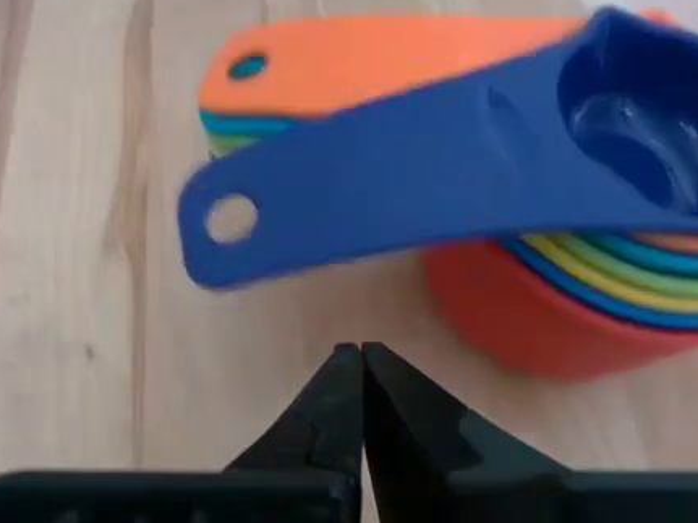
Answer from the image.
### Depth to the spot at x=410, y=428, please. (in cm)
That's 6.9 cm.

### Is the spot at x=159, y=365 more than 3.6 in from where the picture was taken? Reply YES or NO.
YES

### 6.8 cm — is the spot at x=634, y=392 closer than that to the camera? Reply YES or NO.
NO

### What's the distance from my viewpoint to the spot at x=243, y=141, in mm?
Depth: 120 mm.

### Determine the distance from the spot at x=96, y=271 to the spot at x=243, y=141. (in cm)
Roughly 7.1 cm in a straight line.

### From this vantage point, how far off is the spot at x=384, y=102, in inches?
Roughly 4.2 in from the viewpoint.

